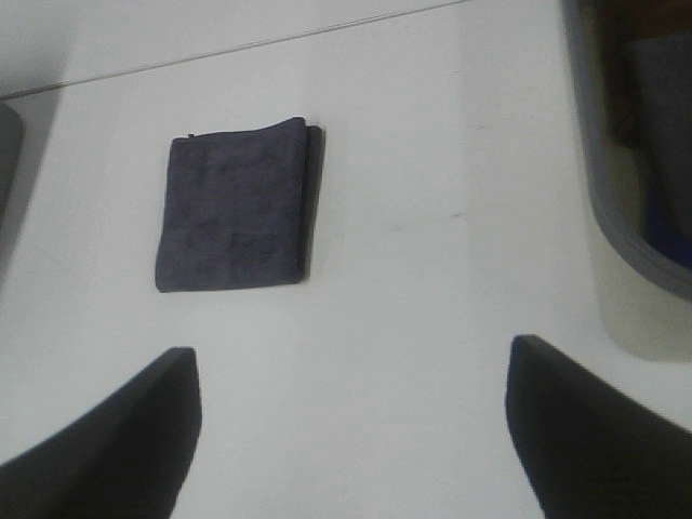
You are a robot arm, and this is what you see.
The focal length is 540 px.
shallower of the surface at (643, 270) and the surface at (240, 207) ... the surface at (643, 270)
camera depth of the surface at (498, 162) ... 46 centimeters
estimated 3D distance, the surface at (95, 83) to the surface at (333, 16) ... 31 centimeters
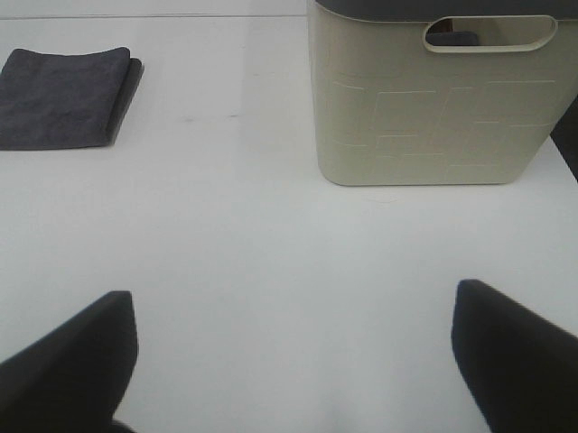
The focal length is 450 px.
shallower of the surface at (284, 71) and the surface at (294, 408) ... the surface at (294, 408)
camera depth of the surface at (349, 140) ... 40 centimeters
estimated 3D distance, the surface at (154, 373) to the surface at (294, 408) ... 11 centimeters
